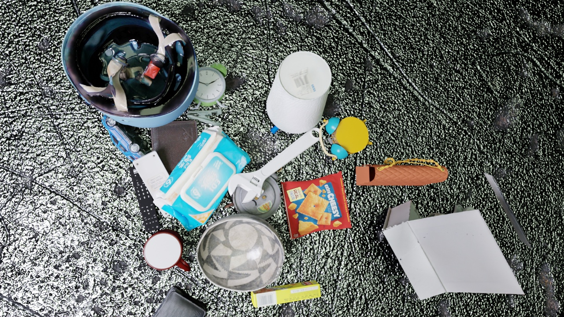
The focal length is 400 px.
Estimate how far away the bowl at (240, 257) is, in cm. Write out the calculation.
Edge pixels: (196, 252), (284, 252)
Physical span ≈ 18.3 cm
Apparent span = 284 − 196 = 88 px
Distance = focal length × physical span ÷ apparent span = 400 × 18.3 ÷ 88 = 83.2 cm
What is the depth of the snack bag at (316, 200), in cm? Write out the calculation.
Edge pixels: (285, 210), (346, 199)
Physical span ≈ 13.9 cm
Apparent span = √((346 − 285)² + (210 − 199)²) = 62 px
Distance = focal length × physical span ÷ apparent span = 400 × 13.9 ÷ 62 = 89.7 cm
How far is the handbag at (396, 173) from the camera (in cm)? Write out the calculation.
Edge pixels: (355, 171), (448, 171)
Physical span ≈ 21.2 cm
Apparent span = 448 − 355 = 93 px
Distance = focal length × physical span ÷ apparent span = 400 × 21.2 ÷ 93 = 91.2 cm
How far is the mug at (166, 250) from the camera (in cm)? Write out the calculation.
Edge pixels: (146, 241), (190, 270)
Physical span ≈ 10.6 cm
Apparent span = √((190 − 146)² + (270 − 241)²) = 53 px
Distance = focal length × physical span ÷ apparent span = 400 × 10.6 ÷ 53 = 80.0 cm
